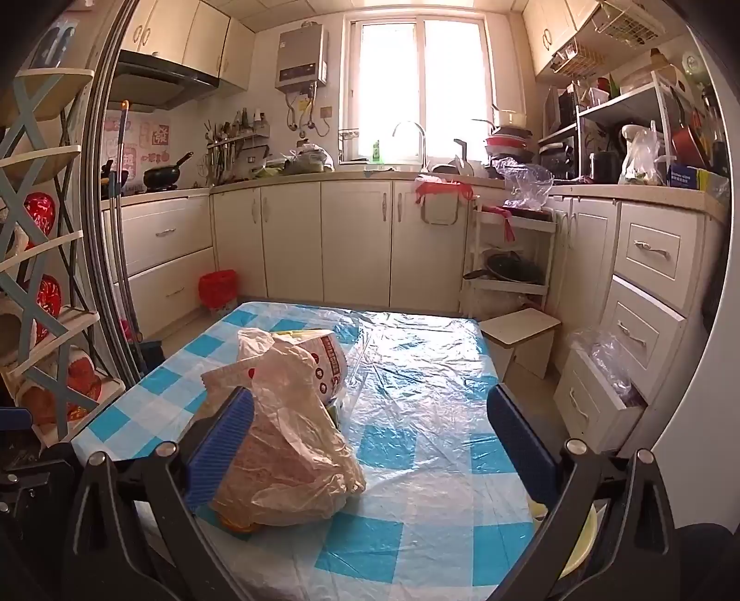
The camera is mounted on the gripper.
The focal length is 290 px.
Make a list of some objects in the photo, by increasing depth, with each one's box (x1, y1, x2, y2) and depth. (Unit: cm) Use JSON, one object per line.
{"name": "crumpled plastic bag", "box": [193, 329, 366, 531], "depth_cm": 17.8}
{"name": "white stool", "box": [479, 308, 561, 381], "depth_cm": 83.1}
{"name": "clear plastic bag", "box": [492, 157, 554, 210], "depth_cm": 91.3}
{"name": "white rolling cart", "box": [462, 199, 557, 318], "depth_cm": 97.4}
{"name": "black frying pan", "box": [463, 251, 543, 284], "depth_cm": 115.1}
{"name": "black wok", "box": [143, 152, 193, 189], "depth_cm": 123.9}
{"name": "crumpled plastic bag", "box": [285, 143, 334, 174], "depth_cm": 132.9}
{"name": "red trash bin", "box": [198, 270, 238, 314], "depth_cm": 143.6}

